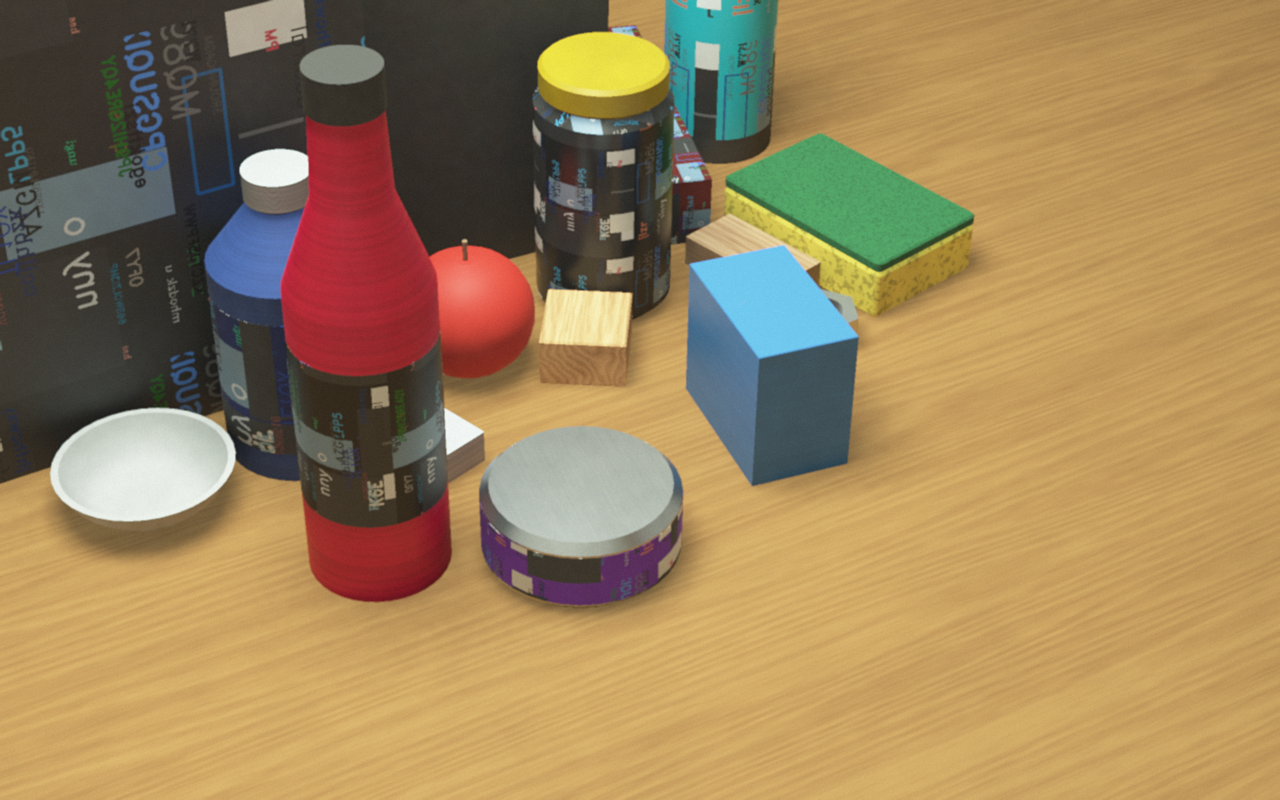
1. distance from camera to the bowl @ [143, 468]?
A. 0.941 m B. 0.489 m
A
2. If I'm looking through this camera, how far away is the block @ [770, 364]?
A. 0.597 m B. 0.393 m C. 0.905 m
C
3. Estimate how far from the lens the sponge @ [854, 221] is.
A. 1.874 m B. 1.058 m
B
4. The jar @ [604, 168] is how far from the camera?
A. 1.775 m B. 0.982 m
B
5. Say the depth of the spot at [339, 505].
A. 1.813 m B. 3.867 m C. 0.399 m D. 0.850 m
D
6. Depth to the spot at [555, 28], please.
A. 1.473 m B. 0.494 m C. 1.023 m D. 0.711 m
C
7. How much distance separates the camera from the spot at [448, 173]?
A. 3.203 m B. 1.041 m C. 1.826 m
B
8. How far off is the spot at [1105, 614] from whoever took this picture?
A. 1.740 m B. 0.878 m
B
